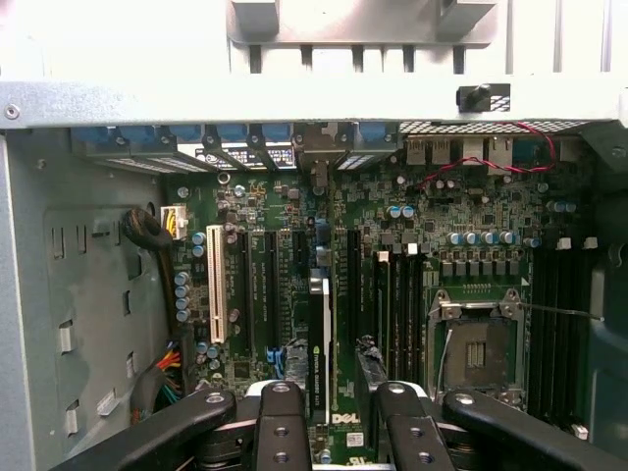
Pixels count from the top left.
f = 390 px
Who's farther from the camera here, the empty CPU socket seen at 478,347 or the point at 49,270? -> That's the empty CPU socket seen at 478,347.
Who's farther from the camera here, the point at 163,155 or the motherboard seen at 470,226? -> That's the motherboard seen at 470,226.
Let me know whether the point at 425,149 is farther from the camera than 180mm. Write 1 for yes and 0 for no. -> 1
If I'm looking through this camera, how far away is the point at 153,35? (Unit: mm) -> The camera is 290mm from the point at 153,35.
